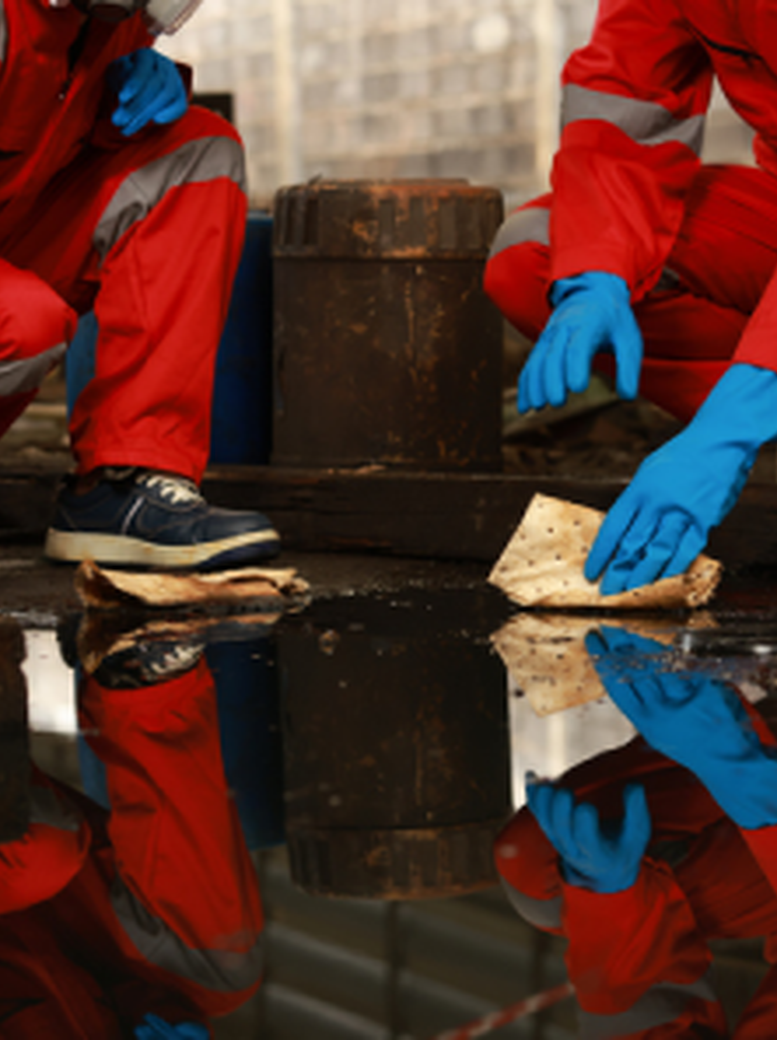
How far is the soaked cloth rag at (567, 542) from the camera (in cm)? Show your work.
Opposite edges: (510, 536), (707, 602)
Actual span ≈ 28.0 cm
Span in the image = √((707 - 510)² + (602 - 536)²) = 208 px
Focal length ≈ 1700 px
Depth = focal length × actual span / span in the image = 1700 × 28.0 / 208 = 228.8 cm
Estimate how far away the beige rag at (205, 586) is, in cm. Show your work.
Opposite edges: (75, 583), (306, 591)
Actual span ≈ 31.9 cm
Span in the image = √((306 - 75)² + (591 - 583)²) = 231 px
Depth = focal length × actual span / span in the image = 1700 × 31.9 / 231 = 234.8 cm
